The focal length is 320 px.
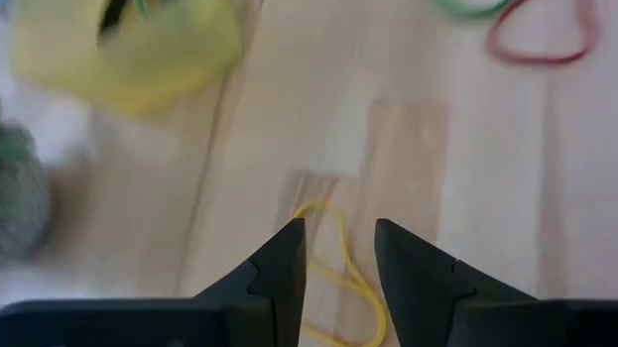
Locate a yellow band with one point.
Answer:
[339,280]

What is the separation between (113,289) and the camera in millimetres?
206

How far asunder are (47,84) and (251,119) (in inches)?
4.51

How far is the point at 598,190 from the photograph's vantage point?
0.142 m

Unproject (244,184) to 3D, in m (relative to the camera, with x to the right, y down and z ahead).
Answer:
(-0.039, 0.007, 0.196)

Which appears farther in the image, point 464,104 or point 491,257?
point 464,104

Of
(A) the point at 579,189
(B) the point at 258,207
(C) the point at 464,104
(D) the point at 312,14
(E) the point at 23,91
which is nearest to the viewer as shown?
(A) the point at 579,189

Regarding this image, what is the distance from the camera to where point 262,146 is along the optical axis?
7.84 inches

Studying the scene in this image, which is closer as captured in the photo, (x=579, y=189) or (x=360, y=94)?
(x=579, y=189)

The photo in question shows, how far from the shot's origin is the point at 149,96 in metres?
0.220

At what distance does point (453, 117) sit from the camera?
0.169 meters

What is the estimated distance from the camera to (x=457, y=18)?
7.16 inches

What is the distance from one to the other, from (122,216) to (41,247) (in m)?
0.074

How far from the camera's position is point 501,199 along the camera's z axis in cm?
15.3

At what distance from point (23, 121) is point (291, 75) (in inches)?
9.57

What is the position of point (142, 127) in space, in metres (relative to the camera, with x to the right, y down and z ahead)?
(-0.121, -0.033, 0.232)

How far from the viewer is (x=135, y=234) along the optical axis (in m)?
0.211

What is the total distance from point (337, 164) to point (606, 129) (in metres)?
0.128
